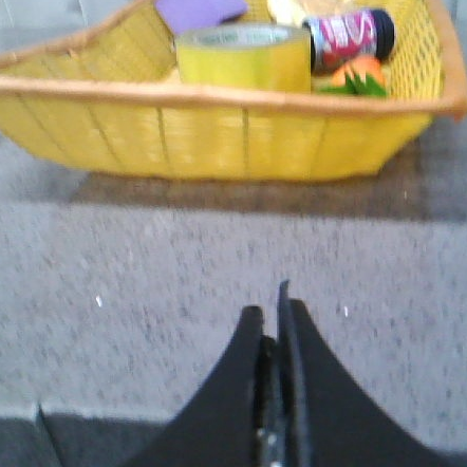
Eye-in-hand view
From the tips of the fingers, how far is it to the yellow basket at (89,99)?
0.206 m.
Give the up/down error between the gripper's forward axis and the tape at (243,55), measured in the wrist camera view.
Up by 0.037 m.
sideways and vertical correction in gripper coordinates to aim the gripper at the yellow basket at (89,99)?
Left by 0.097 m / up by 0.024 m.
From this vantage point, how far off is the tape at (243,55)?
0.386 m.
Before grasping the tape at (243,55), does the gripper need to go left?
Yep.
